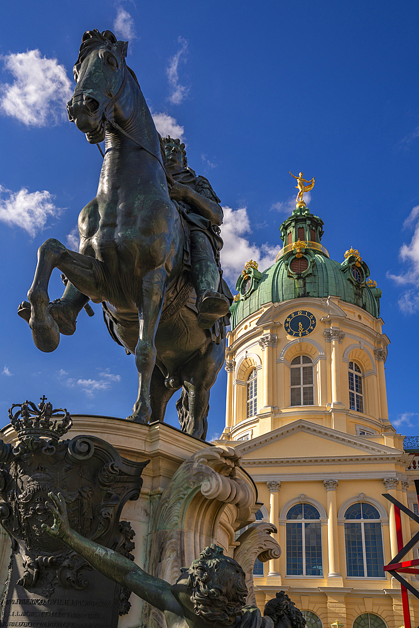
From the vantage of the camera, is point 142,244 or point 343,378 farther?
point 343,378

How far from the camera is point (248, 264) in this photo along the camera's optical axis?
4925 centimetres

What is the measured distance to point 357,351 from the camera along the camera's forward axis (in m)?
41.5

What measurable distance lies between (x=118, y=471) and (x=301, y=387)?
125 feet

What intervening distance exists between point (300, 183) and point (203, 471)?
52.2 meters

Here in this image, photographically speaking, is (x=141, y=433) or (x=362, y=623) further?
(x=362, y=623)

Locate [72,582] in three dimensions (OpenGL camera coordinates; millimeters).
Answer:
(-727, -1425, -3238)

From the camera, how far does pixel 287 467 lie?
34.5 m

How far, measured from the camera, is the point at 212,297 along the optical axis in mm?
4562

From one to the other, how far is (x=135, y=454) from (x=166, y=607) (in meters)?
1.34

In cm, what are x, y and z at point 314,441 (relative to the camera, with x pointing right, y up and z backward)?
(600, -731, -3491)

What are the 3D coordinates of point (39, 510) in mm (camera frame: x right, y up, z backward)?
(-903, -1045, -3238)

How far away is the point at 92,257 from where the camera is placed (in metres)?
4.48

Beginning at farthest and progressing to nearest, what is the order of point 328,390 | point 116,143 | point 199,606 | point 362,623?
point 328,390, point 362,623, point 116,143, point 199,606

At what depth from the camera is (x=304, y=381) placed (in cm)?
4103

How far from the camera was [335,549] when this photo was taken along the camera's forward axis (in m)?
31.8

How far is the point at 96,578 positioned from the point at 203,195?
11.3 ft

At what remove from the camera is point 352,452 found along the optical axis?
34.3 metres

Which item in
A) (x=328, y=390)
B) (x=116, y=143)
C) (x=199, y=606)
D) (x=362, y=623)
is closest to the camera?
(x=199, y=606)

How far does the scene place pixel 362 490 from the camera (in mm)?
33469

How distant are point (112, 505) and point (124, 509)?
0.21 m

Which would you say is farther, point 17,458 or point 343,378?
point 343,378

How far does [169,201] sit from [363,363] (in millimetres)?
39408
